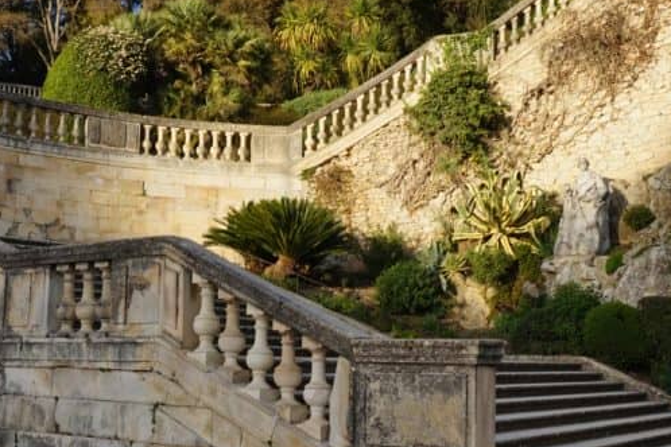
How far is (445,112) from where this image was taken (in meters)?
15.2

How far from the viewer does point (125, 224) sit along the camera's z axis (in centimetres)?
1453

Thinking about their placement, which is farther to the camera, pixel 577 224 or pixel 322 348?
pixel 577 224

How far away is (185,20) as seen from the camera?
19.5m

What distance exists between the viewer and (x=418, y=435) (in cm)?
450

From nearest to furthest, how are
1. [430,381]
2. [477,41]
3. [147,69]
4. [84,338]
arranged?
[430,381] < [84,338] < [477,41] < [147,69]

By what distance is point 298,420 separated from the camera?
16.2 ft

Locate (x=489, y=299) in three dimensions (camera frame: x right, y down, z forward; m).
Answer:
(2.58, 1.29, 13.12)

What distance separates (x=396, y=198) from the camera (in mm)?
15618

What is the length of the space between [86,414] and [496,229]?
898cm

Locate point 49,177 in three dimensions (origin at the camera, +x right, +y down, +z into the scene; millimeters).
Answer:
(-4997, -784, 13934)

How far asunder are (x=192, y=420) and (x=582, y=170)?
9591 mm

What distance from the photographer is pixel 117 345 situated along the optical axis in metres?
5.77

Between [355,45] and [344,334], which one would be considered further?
[355,45]

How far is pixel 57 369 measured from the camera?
241 inches

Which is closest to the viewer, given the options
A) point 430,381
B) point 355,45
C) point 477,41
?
point 430,381

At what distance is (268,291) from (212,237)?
27.8ft

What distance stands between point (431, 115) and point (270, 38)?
36.3ft

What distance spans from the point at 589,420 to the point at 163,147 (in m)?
9.98

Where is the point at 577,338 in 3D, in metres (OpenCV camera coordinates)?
(3.42, 1.64, 11.06)

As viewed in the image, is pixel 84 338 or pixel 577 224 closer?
pixel 84 338

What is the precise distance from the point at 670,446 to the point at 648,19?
329 inches

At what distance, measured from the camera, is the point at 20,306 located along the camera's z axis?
6473 millimetres
